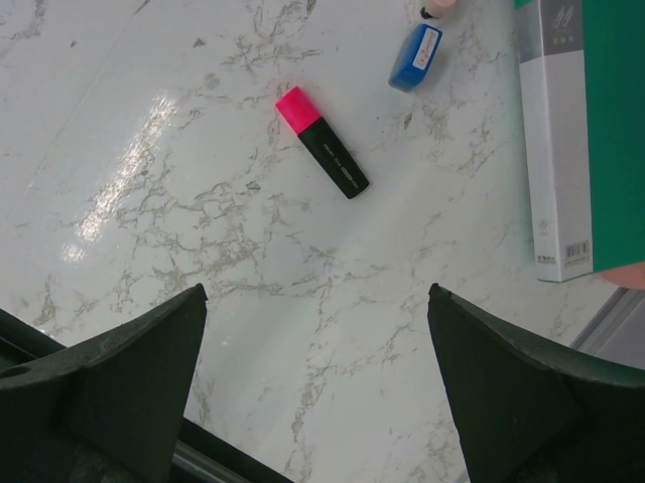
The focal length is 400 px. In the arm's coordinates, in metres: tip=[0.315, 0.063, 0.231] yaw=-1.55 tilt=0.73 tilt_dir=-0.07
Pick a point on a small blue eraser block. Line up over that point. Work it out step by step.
Small blue eraser block: pixel (419, 47)
Going straight down, the gripper lands at: (299, 232)
Offset right in the image ≈ 0.091 m
Offset up in the image ≈ 0.146 m
Image right, in the arm's axes = (cos(yaw), sin(yaw)) = (cos(-1.55), sin(-1.55)) = (0.021, -1.000)
Image up, in the arm's axes = (-sin(yaw), cos(yaw)) = (1.000, 0.021)
Move = offset right × image right + offset up × image up = 0.091 × (0.021, -1.000) + 0.146 × (1.000, 0.021) = (0.148, -0.088) m
Target = tip + move = (0.315, 0.063) + (0.148, -0.088) = (0.463, -0.025) m
Distance to move = √(0.148² + (-0.088)²) = 0.172 m
Lined up before the move (within 0.02 m)? 0.172 ≥ 0.02, so no
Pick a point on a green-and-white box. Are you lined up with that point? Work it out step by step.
Green-and-white box: pixel (581, 45)
Going straight down, the gripper lands at: (299, 232)
Offset right in the image ≈ 0.224 m
Offset up in the image ≈ 0.152 m
Image right, in the arm's axes = (cos(yaw), sin(yaw)) = (cos(-1.55), sin(-1.55)) = (0.021, -1.000)
Image up, in the arm's axes = (-sin(yaw), cos(yaw)) = (1.000, 0.021)
Move = offset right × image right + offset up × image up = 0.224 × (0.021, -1.000) + 0.152 × (1.000, 0.021) = (0.157, -0.221) m
Target = tip + move = (0.315, 0.063) + (0.157, -0.221) = (0.472, -0.158) m
Distance to move = √(0.157² + (-0.221)²) = 0.271 m
Lined up (within 0.02 m)? 0.271 ≥ 0.02, so no
